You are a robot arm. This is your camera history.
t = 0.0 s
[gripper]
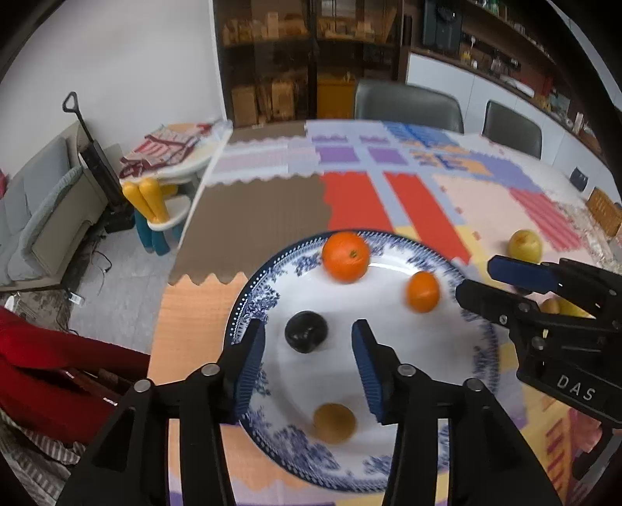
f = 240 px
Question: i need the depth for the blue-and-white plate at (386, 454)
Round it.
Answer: 4 in

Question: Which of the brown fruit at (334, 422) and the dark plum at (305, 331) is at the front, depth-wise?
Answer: the brown fruit

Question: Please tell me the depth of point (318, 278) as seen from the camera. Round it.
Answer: 8 in

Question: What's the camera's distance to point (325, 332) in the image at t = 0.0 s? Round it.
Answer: 6 in

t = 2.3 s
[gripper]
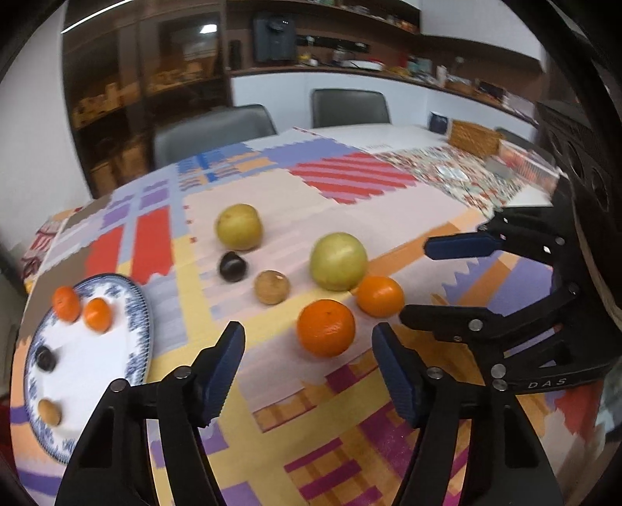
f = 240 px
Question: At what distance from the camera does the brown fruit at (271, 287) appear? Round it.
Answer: 7 in

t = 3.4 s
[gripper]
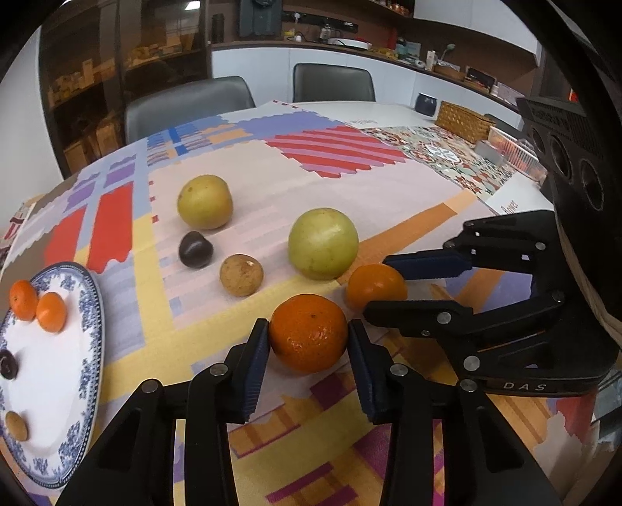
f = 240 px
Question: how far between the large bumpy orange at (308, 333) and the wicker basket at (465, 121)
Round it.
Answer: 31 in

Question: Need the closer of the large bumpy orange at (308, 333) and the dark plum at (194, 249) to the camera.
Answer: the large bumpy orange

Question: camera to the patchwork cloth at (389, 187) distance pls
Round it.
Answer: 11 in

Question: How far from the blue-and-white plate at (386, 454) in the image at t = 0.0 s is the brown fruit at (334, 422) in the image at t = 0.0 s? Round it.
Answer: 2 in

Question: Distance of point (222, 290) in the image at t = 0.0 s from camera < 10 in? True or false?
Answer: true

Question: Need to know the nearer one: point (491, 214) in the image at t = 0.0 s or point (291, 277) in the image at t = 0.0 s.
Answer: point (291, 277) in the image at t = 0.0 s

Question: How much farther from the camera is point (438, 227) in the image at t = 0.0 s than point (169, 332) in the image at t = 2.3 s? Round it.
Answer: 3 in

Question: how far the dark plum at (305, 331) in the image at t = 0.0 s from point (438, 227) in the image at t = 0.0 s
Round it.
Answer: 8 in

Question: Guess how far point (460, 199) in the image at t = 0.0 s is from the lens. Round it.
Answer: 12 in

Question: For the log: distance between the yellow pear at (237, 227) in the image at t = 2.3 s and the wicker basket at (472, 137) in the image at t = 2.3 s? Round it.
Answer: 31 in

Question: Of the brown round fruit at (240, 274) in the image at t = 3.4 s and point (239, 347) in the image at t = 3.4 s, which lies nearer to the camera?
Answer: point (239, 347) in the image at t = 3.4 s

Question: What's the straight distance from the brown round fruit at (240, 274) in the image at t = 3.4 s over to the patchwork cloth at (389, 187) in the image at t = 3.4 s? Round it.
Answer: 8 in

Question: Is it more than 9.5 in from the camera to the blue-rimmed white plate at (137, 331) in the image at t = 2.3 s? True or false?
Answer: false

